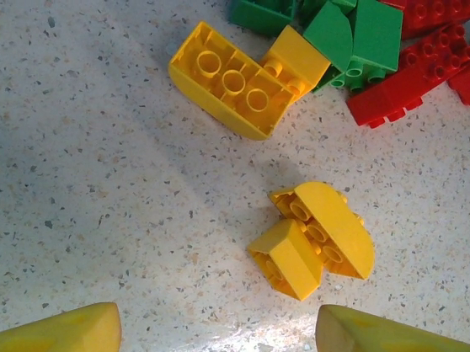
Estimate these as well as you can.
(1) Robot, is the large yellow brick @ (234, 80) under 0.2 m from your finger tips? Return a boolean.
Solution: true
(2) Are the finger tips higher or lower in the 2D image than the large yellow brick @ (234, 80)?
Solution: lower
